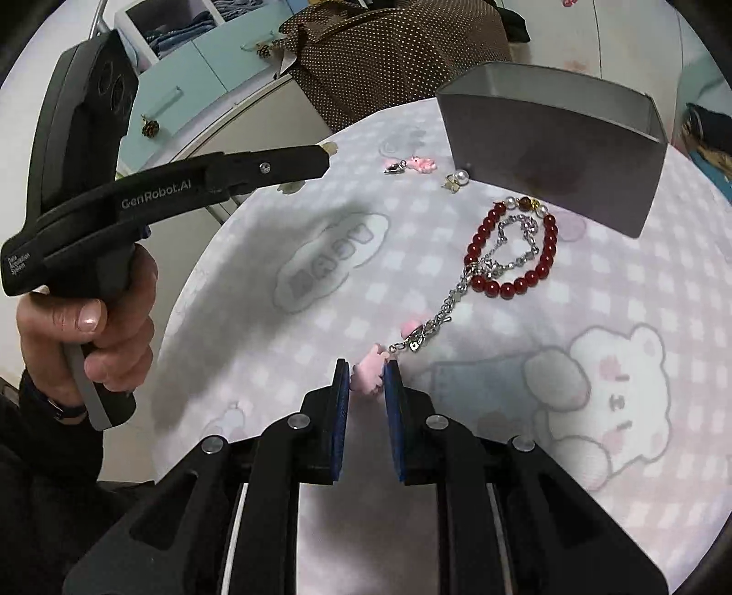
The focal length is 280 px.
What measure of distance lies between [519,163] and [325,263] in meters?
0.144

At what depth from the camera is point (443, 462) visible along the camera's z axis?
0.063 metres

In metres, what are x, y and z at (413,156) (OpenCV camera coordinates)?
(0.042, -0.122, 0.220)

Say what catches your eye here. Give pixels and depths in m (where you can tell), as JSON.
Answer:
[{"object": "silver chain", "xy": [446, 308]}, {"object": "pink charm", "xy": [369, 372], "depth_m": 0.134}, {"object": "red bead bracelet", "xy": [513, 247]}]

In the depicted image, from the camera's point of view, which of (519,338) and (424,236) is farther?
(424,236)

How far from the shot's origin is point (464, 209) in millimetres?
169

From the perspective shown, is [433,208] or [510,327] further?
[433,208]

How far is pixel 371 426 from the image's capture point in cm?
12.1

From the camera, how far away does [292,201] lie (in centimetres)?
25.6

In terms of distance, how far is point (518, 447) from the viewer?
6.3 centimetres

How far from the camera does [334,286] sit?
17.6 cm

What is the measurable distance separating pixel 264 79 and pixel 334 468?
101.7cm

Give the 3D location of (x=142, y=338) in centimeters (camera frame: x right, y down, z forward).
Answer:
(-12.3, 2.2, 11.8)

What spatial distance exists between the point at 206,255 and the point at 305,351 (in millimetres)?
201

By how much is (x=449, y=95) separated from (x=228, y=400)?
0.774 feet

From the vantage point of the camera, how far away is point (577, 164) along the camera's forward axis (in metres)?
0.109

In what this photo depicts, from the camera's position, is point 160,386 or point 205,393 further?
point 160,386

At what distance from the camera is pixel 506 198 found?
0.155 meters
